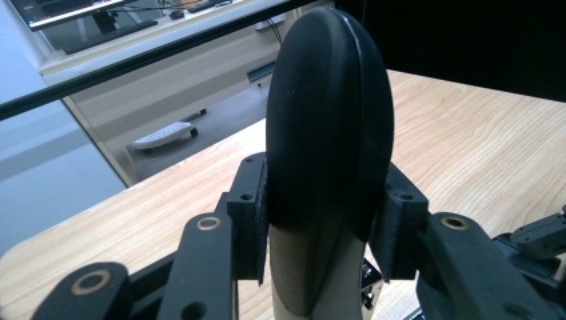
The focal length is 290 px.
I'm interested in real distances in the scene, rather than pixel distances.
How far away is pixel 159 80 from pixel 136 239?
114.0cm

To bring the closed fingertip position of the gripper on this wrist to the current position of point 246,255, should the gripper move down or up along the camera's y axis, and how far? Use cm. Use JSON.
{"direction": "down", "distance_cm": 1.8}

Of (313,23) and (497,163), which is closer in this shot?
(313,23)

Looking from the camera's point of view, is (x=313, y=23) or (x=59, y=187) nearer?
(x=313, y=23)

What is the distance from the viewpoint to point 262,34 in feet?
4.996

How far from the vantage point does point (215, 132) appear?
75.66 inches

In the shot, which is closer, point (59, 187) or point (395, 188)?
point (395, 188)

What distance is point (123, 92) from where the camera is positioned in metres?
1.296

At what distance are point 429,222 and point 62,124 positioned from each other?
146.4cm

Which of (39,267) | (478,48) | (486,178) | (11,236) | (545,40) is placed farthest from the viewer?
(11,236)

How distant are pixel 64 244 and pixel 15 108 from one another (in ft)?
2.268

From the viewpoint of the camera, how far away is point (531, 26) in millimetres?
968

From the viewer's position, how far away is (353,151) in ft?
0.238

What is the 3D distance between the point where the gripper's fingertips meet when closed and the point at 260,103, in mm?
2073

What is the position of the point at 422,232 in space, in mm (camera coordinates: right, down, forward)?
(35, 19, 74)

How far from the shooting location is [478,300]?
0.048 metres

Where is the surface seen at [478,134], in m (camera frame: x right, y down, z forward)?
(0.276, -0.036, 0.408)

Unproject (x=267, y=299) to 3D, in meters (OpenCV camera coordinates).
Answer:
(-0.016, 0.140, 0.288)

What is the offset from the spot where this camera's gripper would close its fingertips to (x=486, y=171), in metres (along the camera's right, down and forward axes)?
(0.237, 0.007, 0.236)

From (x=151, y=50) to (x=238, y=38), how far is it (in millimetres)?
567

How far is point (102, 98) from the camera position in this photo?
1255 mm

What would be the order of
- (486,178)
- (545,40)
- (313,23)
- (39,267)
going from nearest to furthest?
(313,23)
(486,178)
(39,267)
(545,40)

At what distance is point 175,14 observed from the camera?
1493mm

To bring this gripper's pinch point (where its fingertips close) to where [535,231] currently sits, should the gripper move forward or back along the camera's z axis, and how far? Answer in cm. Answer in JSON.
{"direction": "forward", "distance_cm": 11.9}

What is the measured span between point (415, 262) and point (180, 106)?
154.2 cm

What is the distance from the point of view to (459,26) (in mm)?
1156

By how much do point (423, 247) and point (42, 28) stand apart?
1.865 meters
